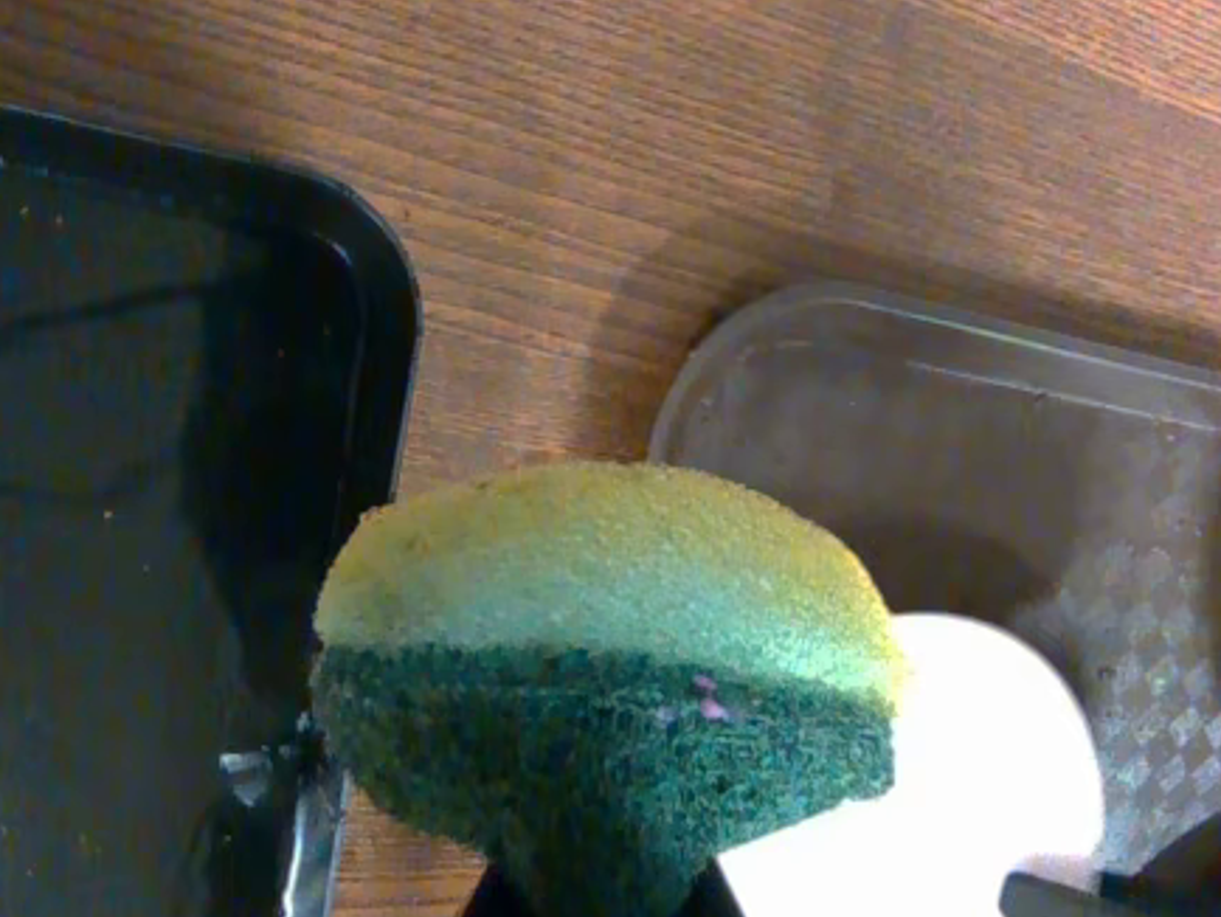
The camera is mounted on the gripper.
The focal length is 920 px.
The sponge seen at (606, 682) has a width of 1.8 inches.
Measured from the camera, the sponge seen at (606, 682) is 2.9 inches away.
